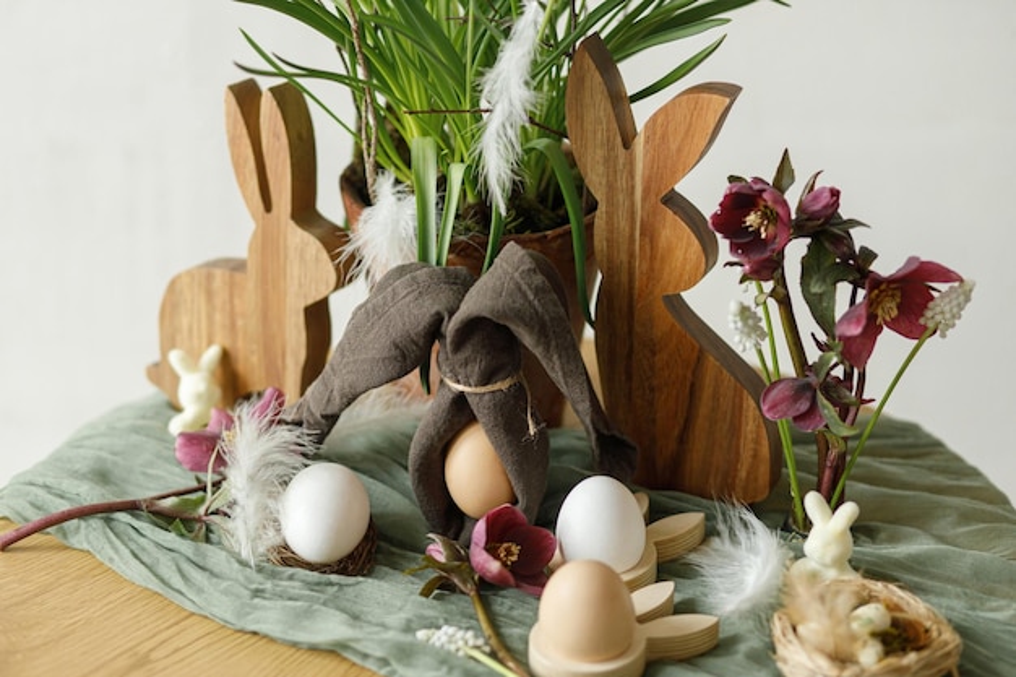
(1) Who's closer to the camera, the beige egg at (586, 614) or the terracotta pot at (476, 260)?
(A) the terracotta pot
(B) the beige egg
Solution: B
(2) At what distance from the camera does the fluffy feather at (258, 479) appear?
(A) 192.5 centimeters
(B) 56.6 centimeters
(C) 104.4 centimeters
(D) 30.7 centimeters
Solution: C
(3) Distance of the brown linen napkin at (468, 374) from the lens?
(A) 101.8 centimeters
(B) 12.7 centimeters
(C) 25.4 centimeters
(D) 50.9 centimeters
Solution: A
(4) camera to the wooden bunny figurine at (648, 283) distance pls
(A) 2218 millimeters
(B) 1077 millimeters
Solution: B
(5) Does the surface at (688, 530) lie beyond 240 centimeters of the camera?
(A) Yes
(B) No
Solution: B
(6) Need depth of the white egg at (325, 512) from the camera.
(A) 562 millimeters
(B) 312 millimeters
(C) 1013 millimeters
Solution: C
